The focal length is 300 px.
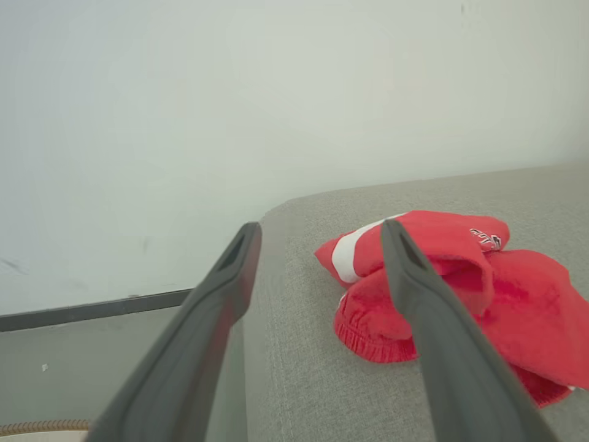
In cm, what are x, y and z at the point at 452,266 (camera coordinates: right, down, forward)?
(8.2, 2.4, 15.5)

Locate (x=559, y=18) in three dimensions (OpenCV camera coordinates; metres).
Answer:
(0.437, -0.334, 0.468)

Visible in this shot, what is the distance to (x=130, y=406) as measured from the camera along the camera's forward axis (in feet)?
0.18

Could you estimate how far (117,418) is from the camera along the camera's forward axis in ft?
0.18

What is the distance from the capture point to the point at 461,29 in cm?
46.0

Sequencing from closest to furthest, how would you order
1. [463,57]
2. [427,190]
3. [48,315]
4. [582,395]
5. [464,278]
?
[464,278] → [582,395] → [427,190] → [463,57] → [48,315]

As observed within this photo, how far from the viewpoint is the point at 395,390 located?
0.20 m

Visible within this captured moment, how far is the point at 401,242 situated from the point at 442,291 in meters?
0.02

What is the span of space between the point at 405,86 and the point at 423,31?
81 millimetres

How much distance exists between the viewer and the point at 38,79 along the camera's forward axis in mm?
426

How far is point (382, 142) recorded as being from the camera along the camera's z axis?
556mm

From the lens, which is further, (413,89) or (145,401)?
(413,89)

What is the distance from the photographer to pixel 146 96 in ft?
1.51

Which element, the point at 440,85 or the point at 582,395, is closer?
the point at 582,395

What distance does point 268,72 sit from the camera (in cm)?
46.3

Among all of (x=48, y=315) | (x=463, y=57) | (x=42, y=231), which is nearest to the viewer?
(x=463, y=57)

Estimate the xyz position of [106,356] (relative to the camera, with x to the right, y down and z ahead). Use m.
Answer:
(-0.376, 0.272, 0.621)

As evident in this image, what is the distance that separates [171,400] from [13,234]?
2.284 ft

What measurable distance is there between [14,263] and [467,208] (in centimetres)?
78.9

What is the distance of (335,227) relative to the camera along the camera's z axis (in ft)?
1.18

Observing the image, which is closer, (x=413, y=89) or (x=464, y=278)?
(x=464, y=278)

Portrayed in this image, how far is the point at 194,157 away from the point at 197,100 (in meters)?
0.09

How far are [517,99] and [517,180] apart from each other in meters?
0.21
